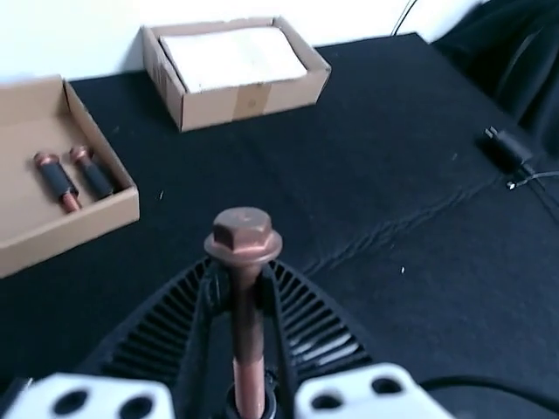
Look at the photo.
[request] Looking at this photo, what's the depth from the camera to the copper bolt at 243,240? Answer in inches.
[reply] Approx. 4.2in.
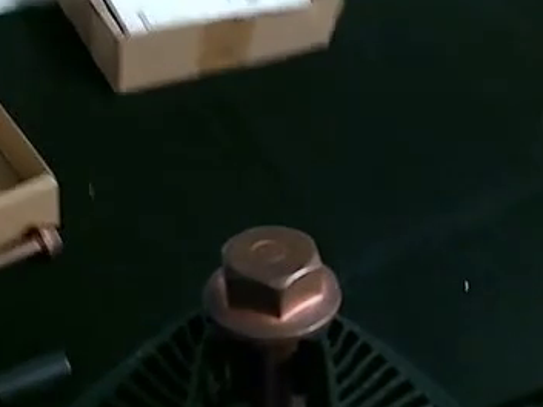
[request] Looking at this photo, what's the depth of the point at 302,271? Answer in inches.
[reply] Approx. 4.3in.
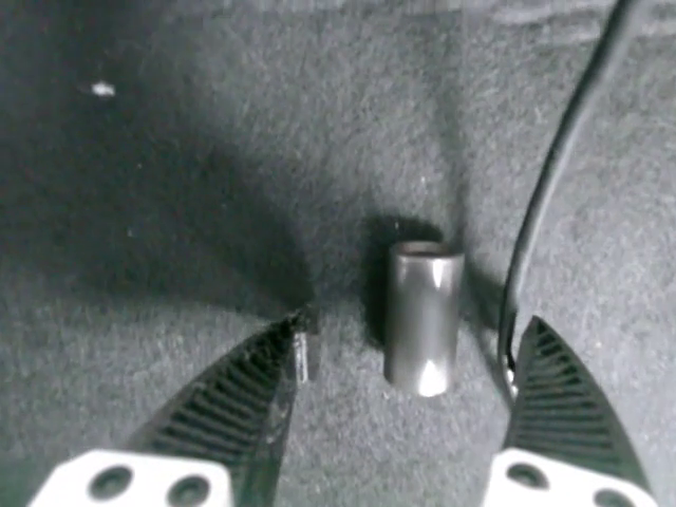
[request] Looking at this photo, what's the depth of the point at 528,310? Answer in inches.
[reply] Approx. 5.3in.
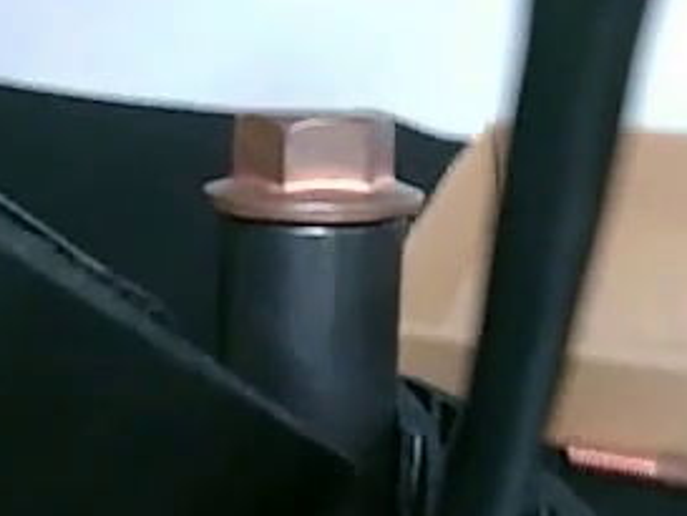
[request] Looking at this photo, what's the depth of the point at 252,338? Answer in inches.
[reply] Approx. 4.2in.
